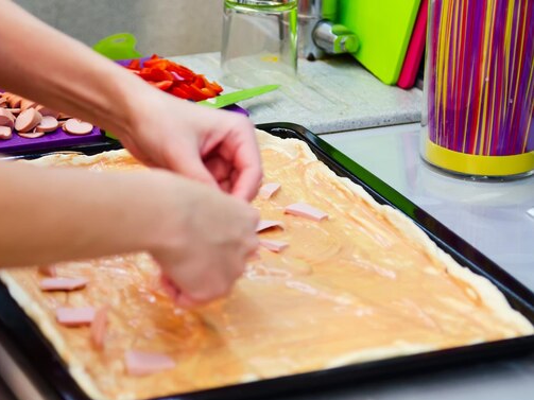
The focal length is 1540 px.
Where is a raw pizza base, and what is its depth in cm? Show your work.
Location: (275, 296)
Endpoints: (29, 313), (496, 288)
Size in pixels = sqrt((496 - 29)**2 + (313 - 288)**2) = 468 px
Real size ~ 34.7 cm
Depth = focal length * real size / size in pixels = 1540 * 34.7 / 468 = 114.2 cm
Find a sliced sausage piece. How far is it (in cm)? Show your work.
Location: (147, 363)
Endpoints: (125, 362), (175, 363)
Size in pixels = sqrt((175 - 125)**2 + (363 - 362)**2) = 50 px
Real size ~ 3.4 cm
Depth = focal length * real size / size in pixels = 1540 * 3.4 / 50 = 104.7 cm
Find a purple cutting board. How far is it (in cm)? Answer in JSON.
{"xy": [14, 143], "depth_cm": 142.8}
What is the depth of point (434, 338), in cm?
109.8
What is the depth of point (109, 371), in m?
1.06
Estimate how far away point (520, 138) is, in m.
1.36
